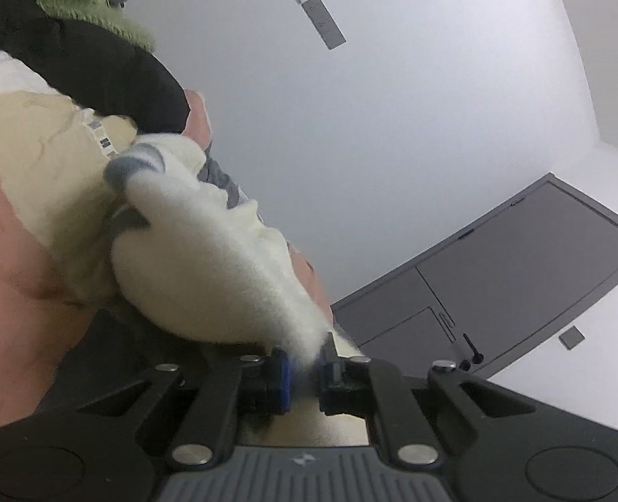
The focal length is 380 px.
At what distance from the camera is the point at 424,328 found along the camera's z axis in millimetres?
1737

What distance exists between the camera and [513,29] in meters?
1.552

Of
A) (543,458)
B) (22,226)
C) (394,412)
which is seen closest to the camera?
(543,458)

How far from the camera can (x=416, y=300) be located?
1.893 meters

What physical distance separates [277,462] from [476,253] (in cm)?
204.5

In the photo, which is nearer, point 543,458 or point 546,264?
point 543,458

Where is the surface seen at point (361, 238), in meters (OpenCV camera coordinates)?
(0.281, -0.070, 2.051)

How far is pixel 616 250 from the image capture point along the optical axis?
1356mm

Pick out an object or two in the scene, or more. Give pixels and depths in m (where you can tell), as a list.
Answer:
- cream fleece garment [215,268]
- grey wardrobe [511,283]: 1.621 m

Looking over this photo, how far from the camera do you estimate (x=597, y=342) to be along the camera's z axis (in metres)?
1.149

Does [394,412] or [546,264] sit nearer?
[394,412]

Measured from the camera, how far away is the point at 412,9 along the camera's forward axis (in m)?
1.480

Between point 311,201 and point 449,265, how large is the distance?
2.630ft

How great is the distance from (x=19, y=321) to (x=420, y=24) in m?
1.872

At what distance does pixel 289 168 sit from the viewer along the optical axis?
71.02 inches

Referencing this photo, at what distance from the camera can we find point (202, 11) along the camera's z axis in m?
1.367

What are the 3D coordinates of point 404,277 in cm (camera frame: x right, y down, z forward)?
(52.9, 14.4, 208.3)

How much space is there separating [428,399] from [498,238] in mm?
2042
